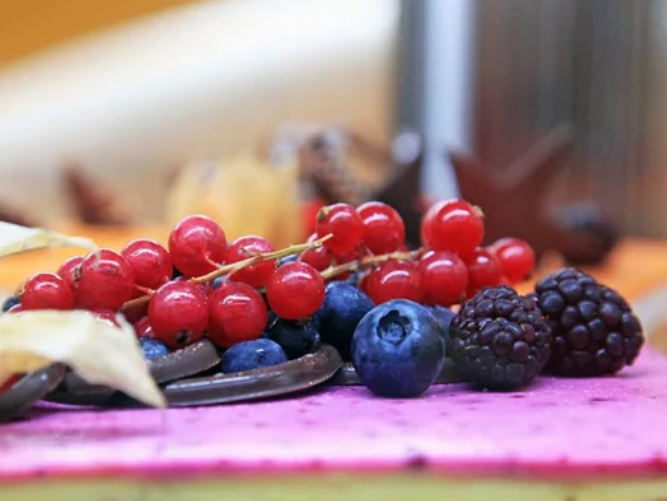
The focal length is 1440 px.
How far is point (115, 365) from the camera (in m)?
0.212
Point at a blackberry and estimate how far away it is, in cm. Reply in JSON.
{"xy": [587, 324], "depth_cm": 26.2}
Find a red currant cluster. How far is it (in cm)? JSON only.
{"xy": [266, 283], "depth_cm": 25.0}
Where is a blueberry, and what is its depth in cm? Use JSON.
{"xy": [398, 348], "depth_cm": 24.1}
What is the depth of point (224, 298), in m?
0.245
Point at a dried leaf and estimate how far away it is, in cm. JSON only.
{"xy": [35, 353], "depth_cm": 21.6}
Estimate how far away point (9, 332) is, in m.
0.217
